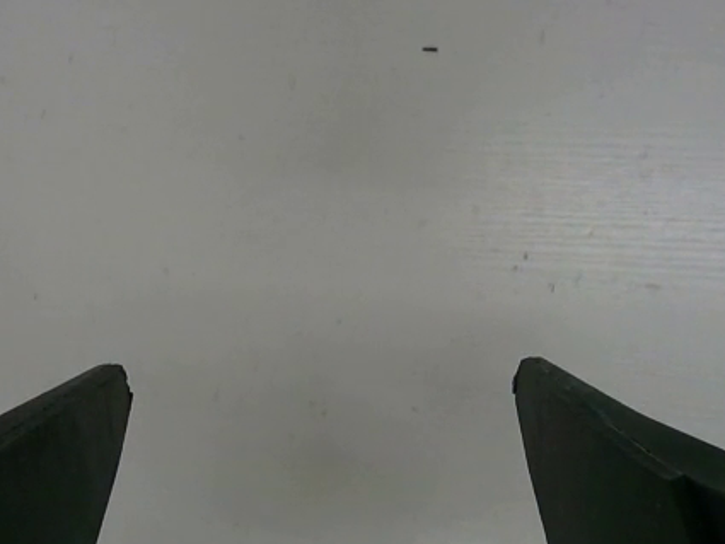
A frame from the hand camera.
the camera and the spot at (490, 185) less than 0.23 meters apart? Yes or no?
No.
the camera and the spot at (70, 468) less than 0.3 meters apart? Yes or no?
Yes.
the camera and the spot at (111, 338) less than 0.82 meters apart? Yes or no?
Yes.
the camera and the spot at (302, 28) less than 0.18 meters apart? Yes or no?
No.
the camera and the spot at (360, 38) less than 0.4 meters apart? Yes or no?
Yes.
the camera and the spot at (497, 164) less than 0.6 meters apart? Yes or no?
Yes.
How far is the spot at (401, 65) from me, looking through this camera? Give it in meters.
I'd say 0.332 meters.
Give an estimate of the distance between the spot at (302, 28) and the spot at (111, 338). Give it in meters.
That's roughly 0.192 meters.
